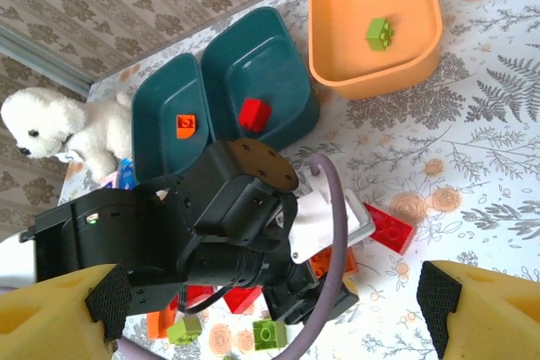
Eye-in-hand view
Prompt: If the image were flipped vertically, which would be further left, the red brick located at x=254, y=114 or the green brick located at x=380, y=33?
A) the green brick
B) the red brick
Response: B

Prompt: Turn this photo 90° to the right: does the red brick located at x=254, y=114 end up below or above the green brick located at x=380, y=33?
A) above
B) below
Response: A

Prompt: To tow the orange tray located at x=374, y=87 closer to the centre of the photo, which side of it should the rope be tied to, left or right?
A) left
B) right
Response: A

